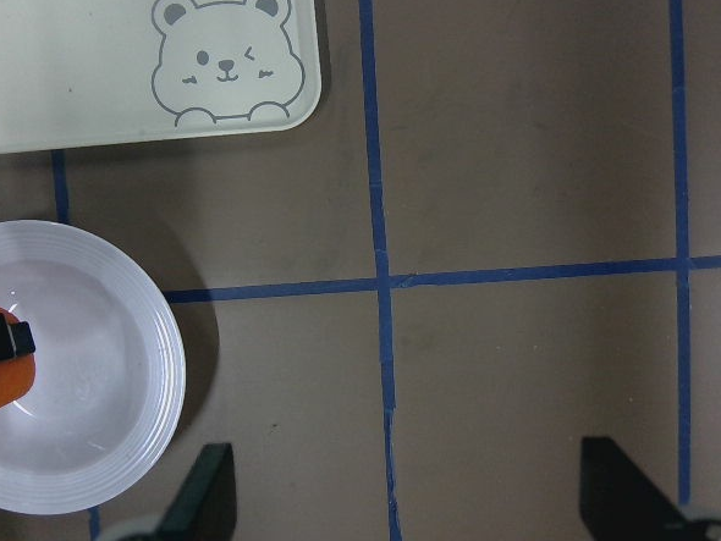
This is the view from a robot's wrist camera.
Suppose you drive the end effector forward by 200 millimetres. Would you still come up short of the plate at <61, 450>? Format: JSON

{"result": true}

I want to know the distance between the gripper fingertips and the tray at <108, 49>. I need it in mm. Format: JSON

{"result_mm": 397}

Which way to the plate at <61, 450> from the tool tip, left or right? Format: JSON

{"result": "left"}

